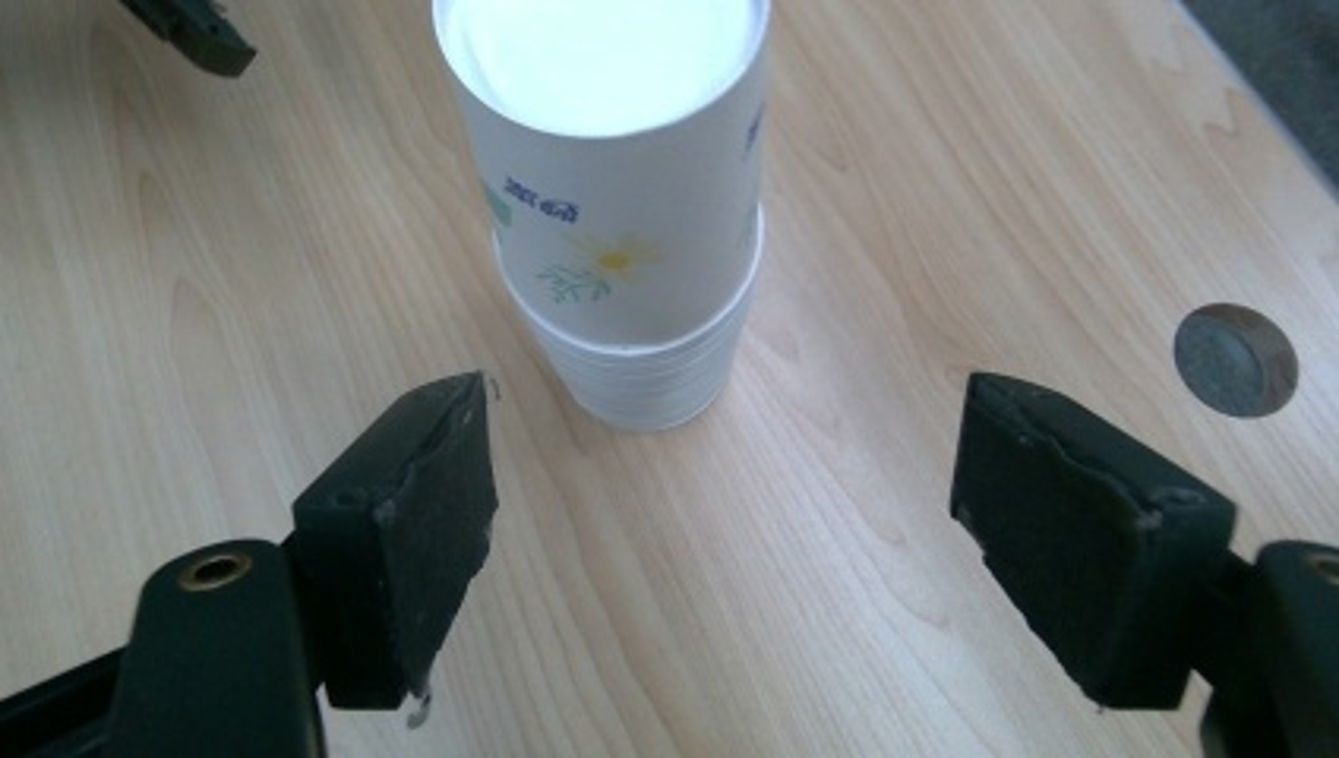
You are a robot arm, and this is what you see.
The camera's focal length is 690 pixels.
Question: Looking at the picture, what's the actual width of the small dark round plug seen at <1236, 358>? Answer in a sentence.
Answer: The true width of the small dark round plug seen at <1236, 358> is 4.8 centimeters.

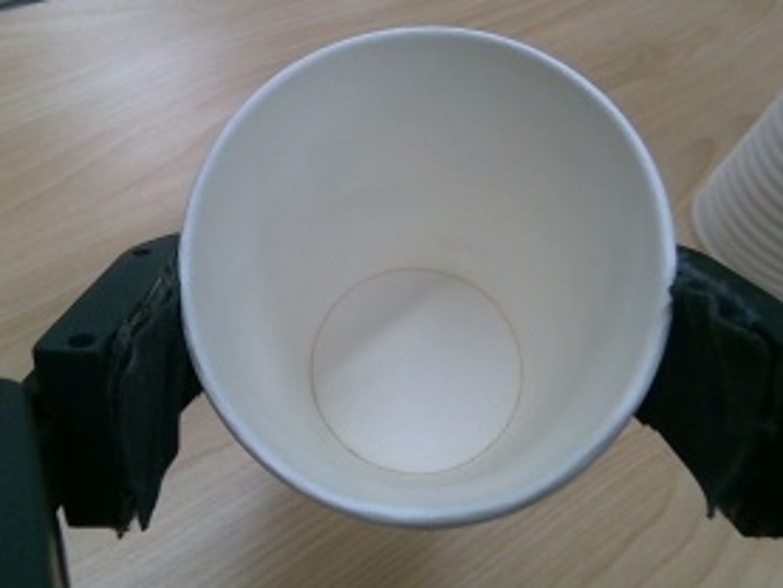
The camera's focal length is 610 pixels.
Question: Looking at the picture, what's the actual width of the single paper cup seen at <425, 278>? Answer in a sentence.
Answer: The true width of the single paper cup seen at <425, 278> is 6.9 centimeters.

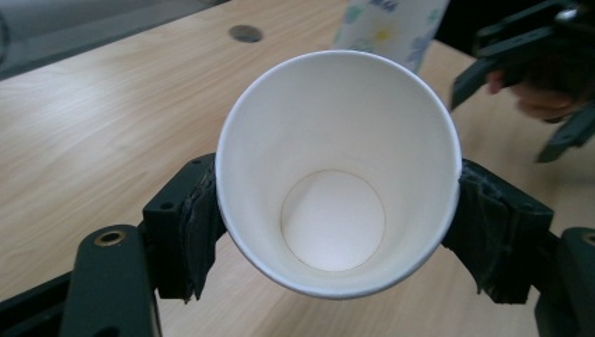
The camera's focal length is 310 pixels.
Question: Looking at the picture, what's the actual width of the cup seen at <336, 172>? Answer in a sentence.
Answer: The true width of the cup seen at <336, 172> is 6.9 centimeters.

